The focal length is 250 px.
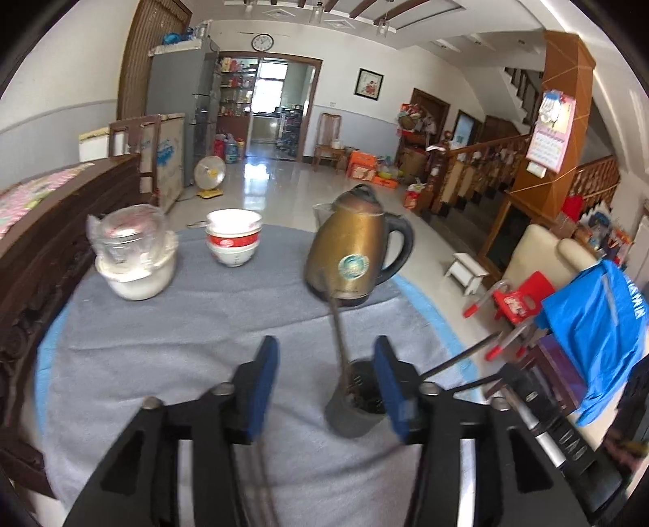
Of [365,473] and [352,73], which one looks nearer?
[365,473]

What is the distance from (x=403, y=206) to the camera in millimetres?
3287

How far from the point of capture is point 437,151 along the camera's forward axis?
2588 mm

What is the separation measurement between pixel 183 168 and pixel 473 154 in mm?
3457

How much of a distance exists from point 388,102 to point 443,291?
156.21 inches

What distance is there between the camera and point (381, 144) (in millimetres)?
4288

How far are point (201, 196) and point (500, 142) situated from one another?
3852 mm

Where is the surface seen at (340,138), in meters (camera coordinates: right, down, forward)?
(0.307, -2.583, 4.096)

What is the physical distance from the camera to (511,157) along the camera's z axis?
8.332 feet

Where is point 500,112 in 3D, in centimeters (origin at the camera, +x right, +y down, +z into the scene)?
(379.6, -357.6, 343.6)

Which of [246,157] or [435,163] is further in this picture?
[246,157]

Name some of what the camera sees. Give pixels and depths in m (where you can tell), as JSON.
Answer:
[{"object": "utensil", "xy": [338, 336]}, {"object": "kettle", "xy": [351, 250], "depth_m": 0.453}, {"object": "holder", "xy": [355, 405], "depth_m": 0.261}, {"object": "grey cloth", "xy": [182, 324], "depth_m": 0.392}]

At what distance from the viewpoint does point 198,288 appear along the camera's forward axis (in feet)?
1.54

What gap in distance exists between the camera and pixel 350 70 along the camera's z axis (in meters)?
3.25

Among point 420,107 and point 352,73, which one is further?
point 420,107

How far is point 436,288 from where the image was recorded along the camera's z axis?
5.821 feet

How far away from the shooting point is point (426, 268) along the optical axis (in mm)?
1989

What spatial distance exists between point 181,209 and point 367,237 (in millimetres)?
2215
